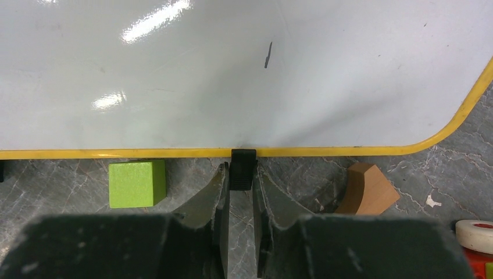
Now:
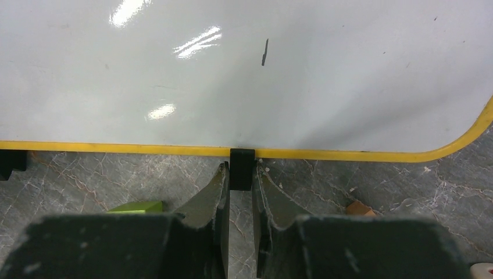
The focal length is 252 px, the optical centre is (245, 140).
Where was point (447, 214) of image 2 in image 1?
[437, 176]
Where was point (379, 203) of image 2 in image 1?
[377, 164]
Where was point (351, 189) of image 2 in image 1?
hidden
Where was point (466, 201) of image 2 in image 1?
[454, 164]
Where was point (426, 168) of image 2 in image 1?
hidden
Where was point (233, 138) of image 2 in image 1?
moved
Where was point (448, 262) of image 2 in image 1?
on the gripper
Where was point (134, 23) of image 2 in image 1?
out of view
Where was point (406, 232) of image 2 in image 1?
on the gripper
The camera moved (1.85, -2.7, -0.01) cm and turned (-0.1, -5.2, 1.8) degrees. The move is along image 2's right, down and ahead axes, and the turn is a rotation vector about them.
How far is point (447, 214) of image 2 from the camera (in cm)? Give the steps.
Same point in image 1: (437, 176)
Lens distortion: small
With the camera's turn undone = (437, 176) rotated by (0.1, 5.2, -1.8) degrees = (477, 171)
Disparity in y = 171 - 214 = -43 px
Pixels from centre = 171 - 140 = 31 px
Depth = (focal length * move down - pixels from centre * move ahead) / disparity = (252 * (-2.7) - 31 * (-0.01)) / (-43) = (-680.4 - (-0.31)) / (-43) = -680.09 / (-43) = 15.8 cm
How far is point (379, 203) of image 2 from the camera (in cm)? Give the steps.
Same point in image 1: (377, 164)
Lens distortion: small
With the camera's turn undone = (377, 164) rotated by (0.1, 5.2, -1.8) degrees = (408, 160)
Disparity in y = 160 - 203 = -43 px
Pixels from centre = 160 - 140 = 20 px
Depth = (focal length * move down - pixels from centre * move ahead) / disparity = (252 * (-2.7) - 20 * (-0.01)) / (-43) = (-680.4 - (-0.2)) / (-43) = -680.2 / (-43) = 15.8 cm
